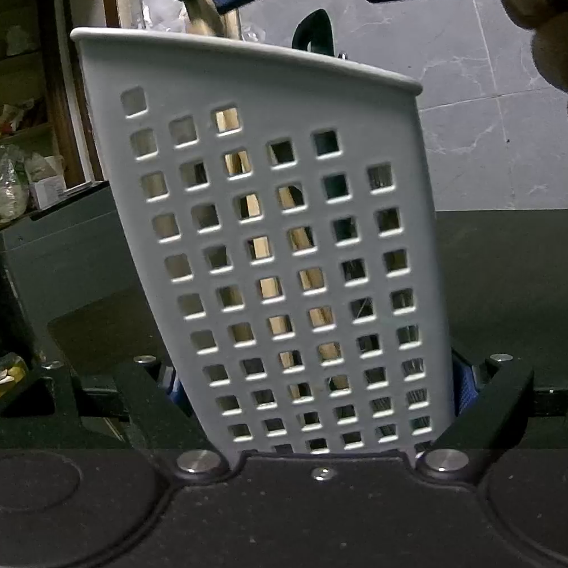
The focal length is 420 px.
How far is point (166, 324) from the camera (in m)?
0.096
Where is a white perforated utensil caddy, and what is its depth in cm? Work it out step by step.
Location: (269, 175)
Opposite edges: (132, 255), (434, 221)
Size in pixels = √((434 − 132)² + (255 − 221)²) = 304 px
Physical size ≈ 7.0 cm
Depth = focal length × physical size / size in pixels = 420 × 7.0 / 304 = 9.7 cm
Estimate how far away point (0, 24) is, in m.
1.379
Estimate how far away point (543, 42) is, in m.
0.090
